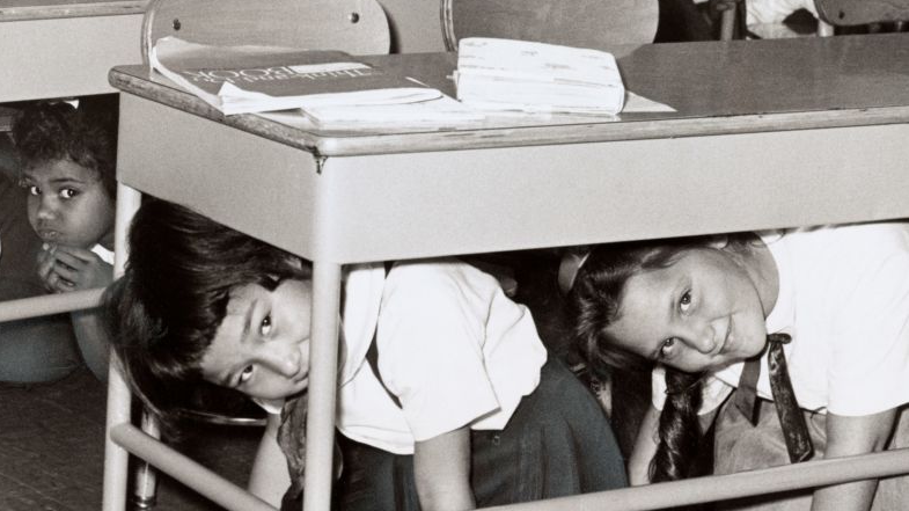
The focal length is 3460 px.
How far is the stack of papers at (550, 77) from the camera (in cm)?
387.1
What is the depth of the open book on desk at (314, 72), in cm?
392.8
